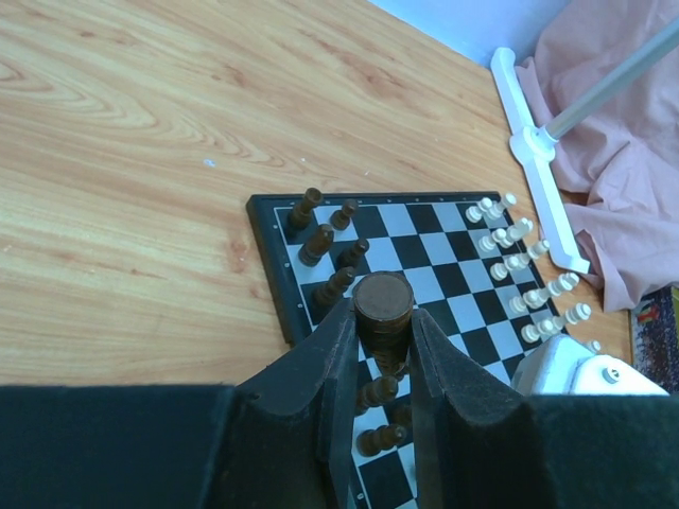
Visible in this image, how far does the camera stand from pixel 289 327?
0.31 metres

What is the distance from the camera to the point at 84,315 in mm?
277

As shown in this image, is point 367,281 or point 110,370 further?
point 110,370

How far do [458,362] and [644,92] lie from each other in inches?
22.86

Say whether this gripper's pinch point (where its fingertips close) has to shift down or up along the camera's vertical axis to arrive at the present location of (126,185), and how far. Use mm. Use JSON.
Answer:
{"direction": "up", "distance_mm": 67}

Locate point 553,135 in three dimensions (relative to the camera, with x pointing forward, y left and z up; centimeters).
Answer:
(54.7, -26.7, 14.9)

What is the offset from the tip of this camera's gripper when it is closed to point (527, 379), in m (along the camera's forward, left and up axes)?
(0.001, -0.049, -0.022)

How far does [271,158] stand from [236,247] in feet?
0.31

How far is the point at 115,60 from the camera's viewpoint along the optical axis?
1.219 feet

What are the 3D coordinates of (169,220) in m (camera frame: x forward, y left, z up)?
(0.328, 0.116, 0.024)

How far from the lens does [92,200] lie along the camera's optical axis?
0.31 m

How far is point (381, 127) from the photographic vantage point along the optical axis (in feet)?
1.57

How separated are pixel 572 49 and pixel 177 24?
48.0cm

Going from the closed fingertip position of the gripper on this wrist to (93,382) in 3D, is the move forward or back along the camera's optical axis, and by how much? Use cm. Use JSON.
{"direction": "forward", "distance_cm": 11.4}

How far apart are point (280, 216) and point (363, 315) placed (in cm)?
23.5

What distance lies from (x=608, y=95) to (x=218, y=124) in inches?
16.63

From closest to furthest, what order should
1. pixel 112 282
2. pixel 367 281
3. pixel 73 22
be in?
pixel 367 281, pixel 112 282, pixel 73 22

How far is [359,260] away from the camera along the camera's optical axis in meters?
0.35

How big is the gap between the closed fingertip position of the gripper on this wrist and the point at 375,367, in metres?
0.18

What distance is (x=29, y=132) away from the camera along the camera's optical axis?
315 mm

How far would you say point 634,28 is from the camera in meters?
0.50

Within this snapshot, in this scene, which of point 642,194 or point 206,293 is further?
point 642,194

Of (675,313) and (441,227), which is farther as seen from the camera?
(675,313)

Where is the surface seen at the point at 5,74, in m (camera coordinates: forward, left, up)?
(0.328, 0.220, 0.120)

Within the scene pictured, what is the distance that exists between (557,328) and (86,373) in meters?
0.37

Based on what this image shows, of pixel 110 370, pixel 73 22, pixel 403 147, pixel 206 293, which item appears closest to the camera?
pixel 110 370

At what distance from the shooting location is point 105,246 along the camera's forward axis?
0.987 ft
